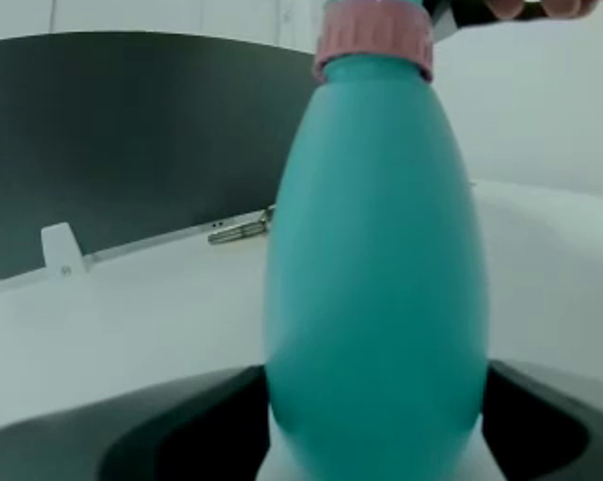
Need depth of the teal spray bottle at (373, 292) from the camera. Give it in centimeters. 5.3 cm
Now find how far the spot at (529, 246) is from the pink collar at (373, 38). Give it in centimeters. 30.8 cm
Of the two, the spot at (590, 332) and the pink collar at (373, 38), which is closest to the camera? the pink collar at (373, 38)
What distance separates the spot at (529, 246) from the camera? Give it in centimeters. 24.7 cm
